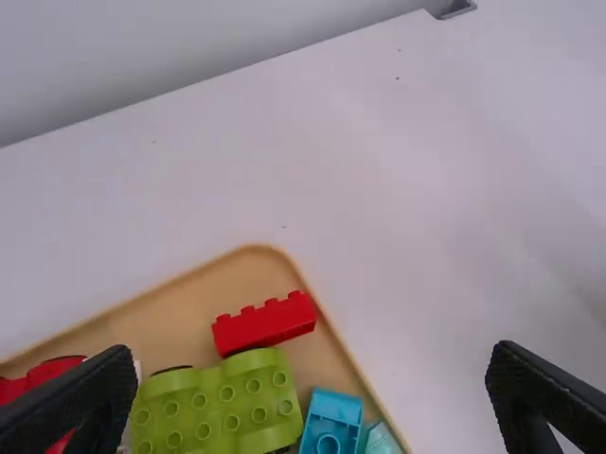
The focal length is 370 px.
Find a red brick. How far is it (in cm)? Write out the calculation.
Position in the image: (265, 323)
Edge pixels: (214, 341), (316, 307)
Size in the image = √((316 - 214)² + (341 - 307)²) = 108 px
Real size ≈ 6.6 cm
Distance = focal length · real size / size in the image = 370 · 6.6 / 108 = 22.6 cm
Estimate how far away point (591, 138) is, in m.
0.368
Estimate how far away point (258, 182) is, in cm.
32.2
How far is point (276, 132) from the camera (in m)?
0.349
